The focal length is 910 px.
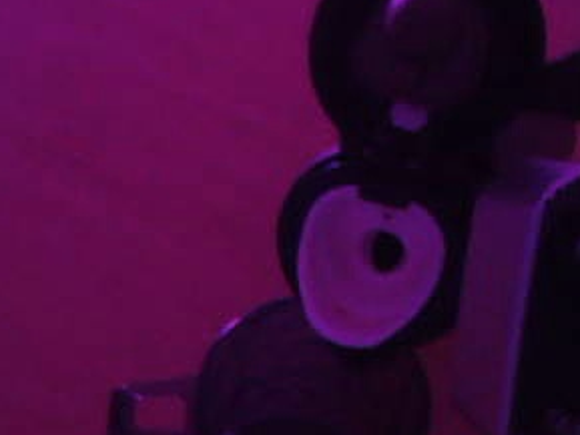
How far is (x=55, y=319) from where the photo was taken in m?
0.412

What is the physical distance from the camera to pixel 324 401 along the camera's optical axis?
11.66 inches

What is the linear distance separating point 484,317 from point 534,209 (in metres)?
0.033

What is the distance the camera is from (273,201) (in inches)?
18.39

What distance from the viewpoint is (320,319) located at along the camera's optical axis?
26.0 centimetres

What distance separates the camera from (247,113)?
0.502 m

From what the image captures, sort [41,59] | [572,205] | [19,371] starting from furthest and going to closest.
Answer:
[41,59] → [19,371] → [572,205]

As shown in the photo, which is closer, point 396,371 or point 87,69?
point 396,371

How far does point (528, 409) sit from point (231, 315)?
218 mm

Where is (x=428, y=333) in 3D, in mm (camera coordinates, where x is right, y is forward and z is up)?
(39, 255, -33)

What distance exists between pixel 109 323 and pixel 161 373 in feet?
0.113

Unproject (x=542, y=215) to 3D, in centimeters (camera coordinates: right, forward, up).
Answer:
(6.1, 21.6, 0.1)

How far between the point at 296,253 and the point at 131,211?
0.204 m

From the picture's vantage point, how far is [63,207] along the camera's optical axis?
449 mm

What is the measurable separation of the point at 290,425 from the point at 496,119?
120 millimetres

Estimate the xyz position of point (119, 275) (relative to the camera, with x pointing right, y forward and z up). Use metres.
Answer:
(-0.079, 0.430, -0.027)

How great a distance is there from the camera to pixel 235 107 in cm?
50.4

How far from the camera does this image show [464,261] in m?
0.244

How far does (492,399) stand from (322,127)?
291 millimetres

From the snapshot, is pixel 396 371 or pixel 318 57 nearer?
pixel 318 57

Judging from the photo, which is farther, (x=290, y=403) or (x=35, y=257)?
(x=35, y=257)

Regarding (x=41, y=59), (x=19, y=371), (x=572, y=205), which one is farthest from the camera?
(x=41, y=59)

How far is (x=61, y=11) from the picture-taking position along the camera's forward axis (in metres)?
0.529
